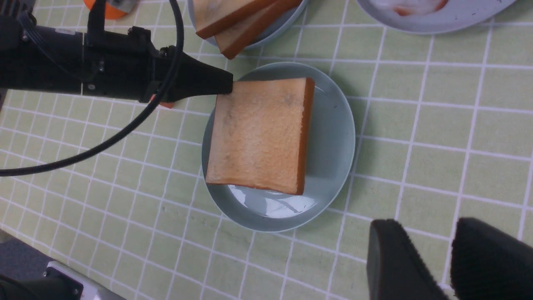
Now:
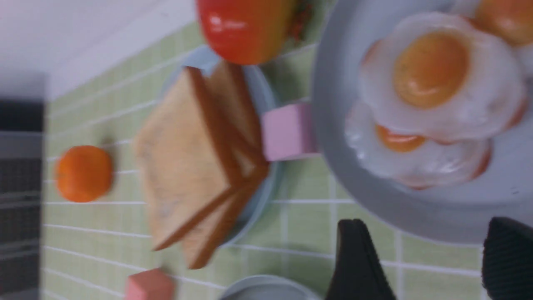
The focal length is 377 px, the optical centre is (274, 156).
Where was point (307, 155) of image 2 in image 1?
out of view
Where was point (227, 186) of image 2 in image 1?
out of view
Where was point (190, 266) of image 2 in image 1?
[223, 52]
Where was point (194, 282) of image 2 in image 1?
hidden
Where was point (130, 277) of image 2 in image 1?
hidden
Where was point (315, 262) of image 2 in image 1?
[316, 64]
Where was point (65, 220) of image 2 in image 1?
hidden
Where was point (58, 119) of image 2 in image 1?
out of view
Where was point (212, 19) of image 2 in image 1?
out of view
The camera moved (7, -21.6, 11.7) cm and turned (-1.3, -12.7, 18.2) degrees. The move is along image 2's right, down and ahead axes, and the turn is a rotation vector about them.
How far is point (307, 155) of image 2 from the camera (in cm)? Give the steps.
In image 1: out of view, so can't triangulate
Estimated depth ≈ 27.0 cm
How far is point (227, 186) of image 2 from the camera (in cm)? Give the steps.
In image 1: out of view, so can't triangulate
Estimated depth ≈ 27.3 cm
